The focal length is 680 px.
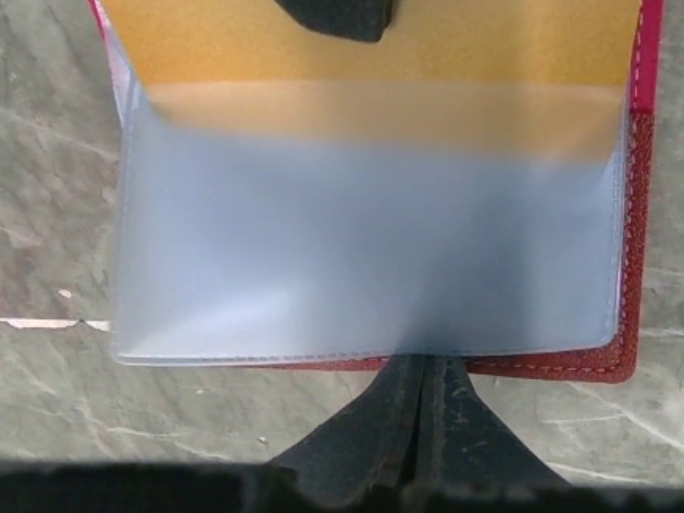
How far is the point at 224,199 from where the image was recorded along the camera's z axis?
0.437 feet

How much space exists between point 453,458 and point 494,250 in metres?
0.051

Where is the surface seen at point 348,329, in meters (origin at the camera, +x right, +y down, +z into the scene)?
(0.002, 0.014, 0.133)

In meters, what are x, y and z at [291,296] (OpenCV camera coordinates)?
(-0.009, 0.008, 0.134)

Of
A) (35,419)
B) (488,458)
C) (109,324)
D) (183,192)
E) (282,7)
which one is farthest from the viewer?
(35,419)

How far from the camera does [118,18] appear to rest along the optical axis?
11.2 cm

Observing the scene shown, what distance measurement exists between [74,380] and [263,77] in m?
0.107

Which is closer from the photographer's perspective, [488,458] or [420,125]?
[488,458]

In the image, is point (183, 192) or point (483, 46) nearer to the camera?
point (483, 46)

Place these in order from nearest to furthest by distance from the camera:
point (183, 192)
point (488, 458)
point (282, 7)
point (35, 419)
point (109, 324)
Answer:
point (488, 458) < point (282, 7) < point (183, 192) < point (109, 324) < point (35, 419)

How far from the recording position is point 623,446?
0.149 meters

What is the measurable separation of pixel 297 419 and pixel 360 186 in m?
0.073

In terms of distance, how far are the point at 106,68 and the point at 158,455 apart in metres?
0.103

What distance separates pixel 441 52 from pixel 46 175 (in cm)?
9.8

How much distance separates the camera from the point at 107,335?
7.01 inches

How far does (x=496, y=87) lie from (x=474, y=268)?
33mm

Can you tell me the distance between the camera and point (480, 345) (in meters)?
0.127

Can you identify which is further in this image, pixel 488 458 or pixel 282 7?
pixel 282 7

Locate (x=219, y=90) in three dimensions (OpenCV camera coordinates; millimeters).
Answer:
(-21, -29, 125)

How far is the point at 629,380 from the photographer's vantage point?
0.141 meters

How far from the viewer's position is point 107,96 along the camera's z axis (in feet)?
0.486

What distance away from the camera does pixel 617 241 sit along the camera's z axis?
0.399 feet

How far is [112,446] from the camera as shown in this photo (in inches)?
7.71
